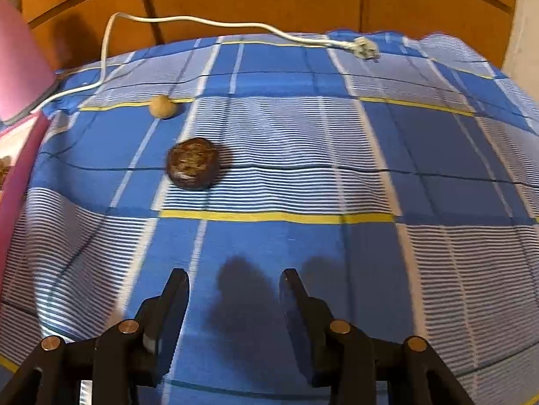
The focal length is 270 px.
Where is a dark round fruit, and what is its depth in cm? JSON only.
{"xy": [194, 159], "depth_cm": 18.8}
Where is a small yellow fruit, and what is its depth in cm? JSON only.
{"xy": [163, 108], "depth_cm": 25.6}
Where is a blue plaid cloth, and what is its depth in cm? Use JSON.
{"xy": [422, 197], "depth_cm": 16.6}
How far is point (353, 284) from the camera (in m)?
0.14
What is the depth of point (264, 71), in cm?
29.9
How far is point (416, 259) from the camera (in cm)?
13.7
